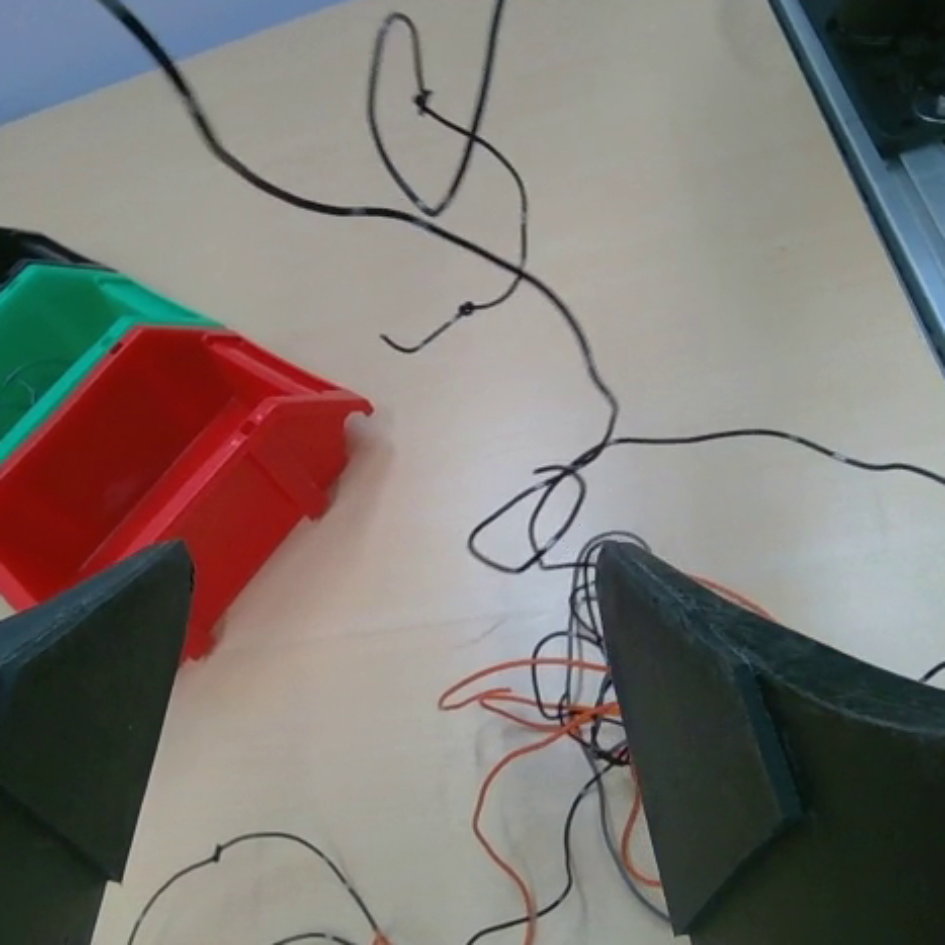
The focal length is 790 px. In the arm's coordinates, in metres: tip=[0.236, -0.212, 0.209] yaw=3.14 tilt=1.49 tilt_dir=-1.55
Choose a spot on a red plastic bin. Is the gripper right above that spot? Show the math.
Red plastic bin: pixel (229, 454)
Where the gripper would land: (585, 783)
Offset right in the image ~ -0.121 m
Offset up in the image ~ 0.129 m
Image right, in the arm's axes = (cos(yaw), sin(yaw)) = (cos(3.14), sin(3.14)) = (-1.000, 0.002)
Image up, in the arm's axes = (-sin(yaw), cos(yaw)) = (-0.002, -1.000)
Move = offset right * image right + offset up * image up = -0.121 * (-1.000, 0.002) + 0.129 * (-0.002, -1.000) = (0.121, -0.129) m
New position = tip + move = (0.236, -0.212) + (0.121, -0.129) = (0.357, -0.341) m
Distance to move = sqrt(0.121**2 + (-0.129)**2) = 0.177 m
Lined up (within 0.02 m)? 0.177 >= 0.02, so no
